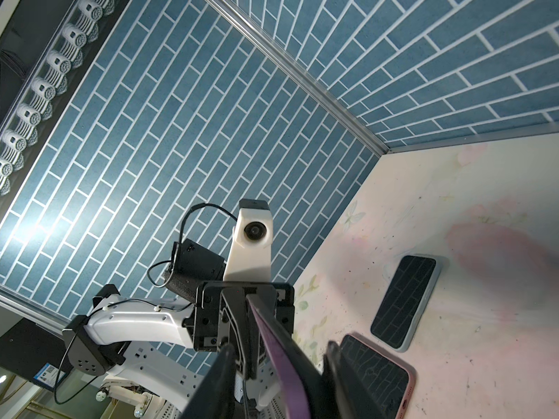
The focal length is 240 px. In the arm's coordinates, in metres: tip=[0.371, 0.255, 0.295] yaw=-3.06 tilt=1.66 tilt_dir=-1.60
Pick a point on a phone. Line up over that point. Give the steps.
Phone: pixel (415, 277)
Spot straight below the gripper: (282, 360)
Gap right in the picture: about 0.041 m
Gap up in the picture: about 0.268 m
Picture right, in the arm's axes = (cos(yaw), sin(yaw)) = (cos(-3.06), sin(-3.06)) = (-0.997, -0.082)
Picture up, in the arm's axes = (-sin(yaw), cos(yaw)) = (0.082, -0.997)
Move = gap right * picture right + gap up * picture up = 0.041 * (-0.997, -0.082) + 0.268 * (0.082, -0.997) = (-0.019, -0.271) m
Target = tip + move = (0.371, 0.255) + (-0.019, -0.271) = (0.352, -0.016) m
Length of the move = sqrt((-0.019)^2 + (-0.271)^2) = 0.272 m
Lined up before moving (within 0.02 m)? 0.272 >= 0.02, so no
